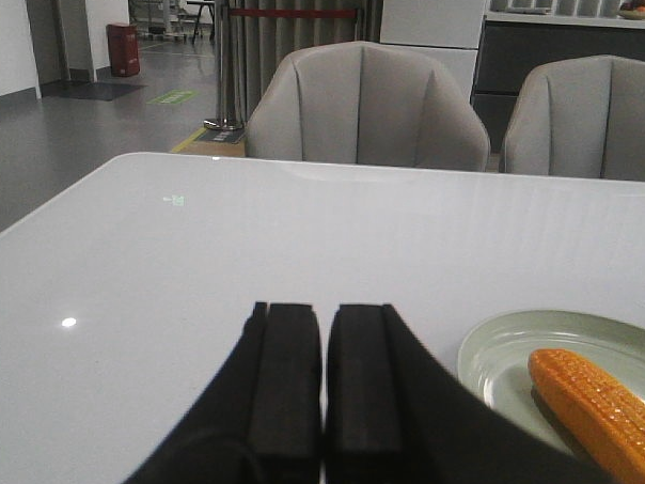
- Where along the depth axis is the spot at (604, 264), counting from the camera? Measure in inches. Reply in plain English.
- The camera sees the spot at (604, 264) at a depth of 22.7 in.
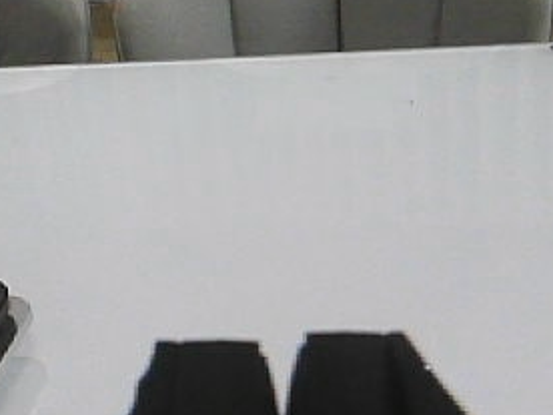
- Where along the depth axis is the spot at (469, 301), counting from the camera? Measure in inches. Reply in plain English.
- The camera sees the spot at (469, 301) at a depth of 19.7 in.
